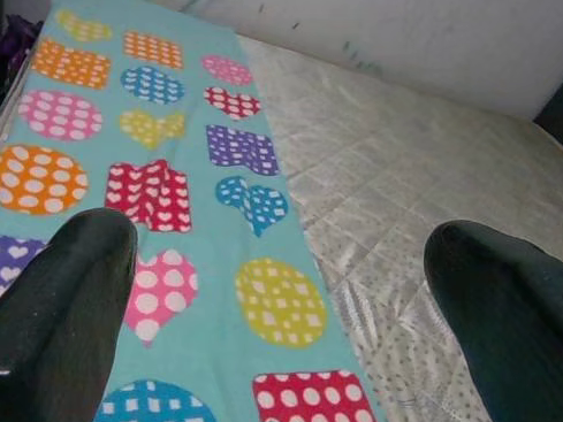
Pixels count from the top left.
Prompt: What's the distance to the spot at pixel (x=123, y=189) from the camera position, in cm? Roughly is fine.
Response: ~63 centimeters

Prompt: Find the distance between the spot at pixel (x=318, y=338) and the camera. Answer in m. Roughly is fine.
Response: ~0.57 meters

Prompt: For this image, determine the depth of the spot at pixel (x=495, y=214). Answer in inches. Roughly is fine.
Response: ~41 inches

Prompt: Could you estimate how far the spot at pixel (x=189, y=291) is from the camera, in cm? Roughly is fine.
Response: ~54 centimeters

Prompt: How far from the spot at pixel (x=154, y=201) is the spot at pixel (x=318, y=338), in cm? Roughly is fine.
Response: ~28 centimeters

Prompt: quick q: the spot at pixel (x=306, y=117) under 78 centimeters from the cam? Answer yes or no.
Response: no

